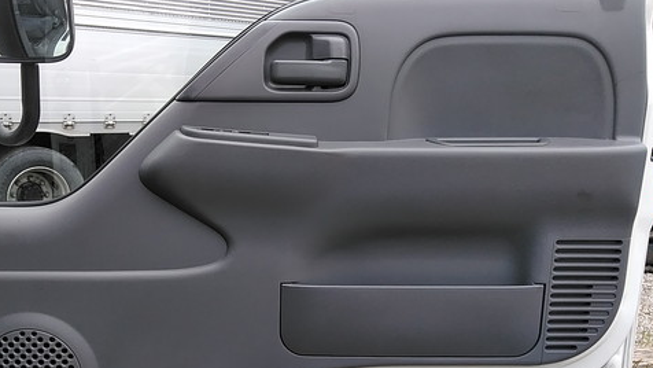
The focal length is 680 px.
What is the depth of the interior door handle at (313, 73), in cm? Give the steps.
Opposite edges: (268, 74), (348, 73)
Real size: about 10.9 cm
Size in the image = sqrt((348 - 268)^2 + (74 - 73)^2) = 80 px
Depth = focal length * real size / size in the image = 680 * 10.9 / 80 = 92.7 cm
